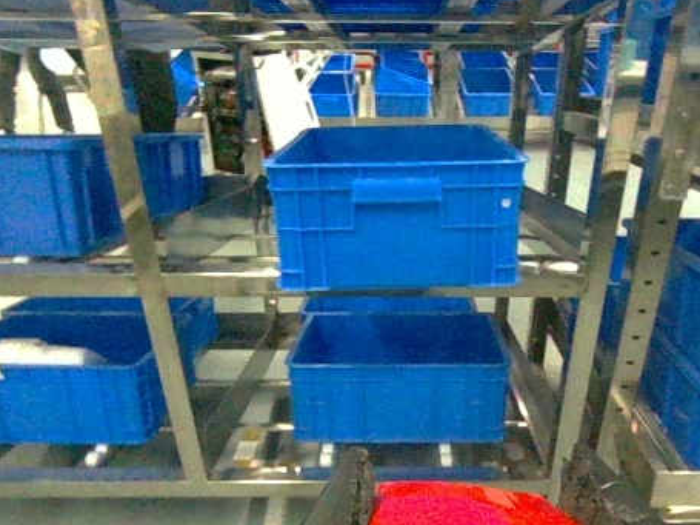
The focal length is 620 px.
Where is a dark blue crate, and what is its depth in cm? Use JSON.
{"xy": [102, 404], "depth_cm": 115.5}
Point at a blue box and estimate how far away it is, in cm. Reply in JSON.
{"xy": [390, 377], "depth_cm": 114.8}
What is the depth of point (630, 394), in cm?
106.0
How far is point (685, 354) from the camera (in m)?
1.035
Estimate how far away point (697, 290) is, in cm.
97.2
